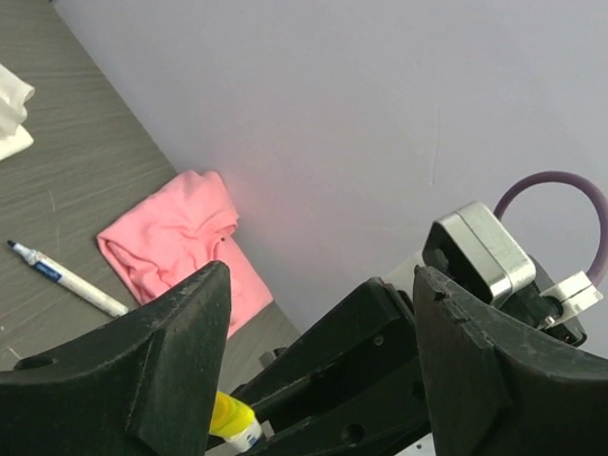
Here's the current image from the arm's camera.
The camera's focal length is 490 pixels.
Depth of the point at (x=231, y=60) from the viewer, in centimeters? roughly 72.6 cm
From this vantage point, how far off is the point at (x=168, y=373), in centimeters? roughly 9.2 cm
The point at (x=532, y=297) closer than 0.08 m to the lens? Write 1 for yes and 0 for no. 0
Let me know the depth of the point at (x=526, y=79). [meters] roughly 0.619 m
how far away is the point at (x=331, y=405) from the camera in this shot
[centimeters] roughly 22.9 cm
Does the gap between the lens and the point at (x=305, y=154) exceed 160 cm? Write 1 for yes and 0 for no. 0
